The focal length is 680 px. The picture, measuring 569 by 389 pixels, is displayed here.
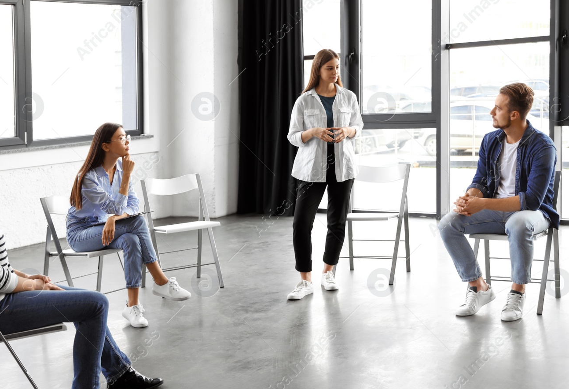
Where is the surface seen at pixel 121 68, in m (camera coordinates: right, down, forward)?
(-1.48, -1.14, 6.23)

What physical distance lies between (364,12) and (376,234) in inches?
88.7

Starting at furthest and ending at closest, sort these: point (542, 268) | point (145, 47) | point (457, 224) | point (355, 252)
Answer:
point (145, 47)
point (355, 252)
point (542, 268)
point (457, 224)

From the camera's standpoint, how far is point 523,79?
585cm

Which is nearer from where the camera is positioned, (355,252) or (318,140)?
(318,140)

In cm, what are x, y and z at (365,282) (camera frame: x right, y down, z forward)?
(48, 52, 406)

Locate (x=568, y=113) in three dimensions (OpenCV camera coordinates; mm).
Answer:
(2364, -670, 5644)

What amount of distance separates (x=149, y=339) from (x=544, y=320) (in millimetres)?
1862

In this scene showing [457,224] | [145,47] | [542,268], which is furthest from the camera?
[145,47]

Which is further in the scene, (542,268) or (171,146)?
(171,146)

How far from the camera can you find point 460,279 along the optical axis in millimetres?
4075

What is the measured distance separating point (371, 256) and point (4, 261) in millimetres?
2648

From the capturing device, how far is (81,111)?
5.85 m

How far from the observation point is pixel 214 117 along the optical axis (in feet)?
21.4

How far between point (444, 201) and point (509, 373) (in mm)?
3760

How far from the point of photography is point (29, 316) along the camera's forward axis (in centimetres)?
213

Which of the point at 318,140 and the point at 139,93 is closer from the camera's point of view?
the point at 318,140

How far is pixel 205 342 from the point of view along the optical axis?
3.07 m

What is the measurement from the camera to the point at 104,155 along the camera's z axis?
134 inches

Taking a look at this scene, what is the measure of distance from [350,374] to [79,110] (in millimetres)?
4017

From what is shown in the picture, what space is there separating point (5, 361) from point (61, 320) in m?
0.91

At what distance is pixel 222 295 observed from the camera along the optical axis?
3866 millimetres

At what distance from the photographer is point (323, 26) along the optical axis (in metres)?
6.63
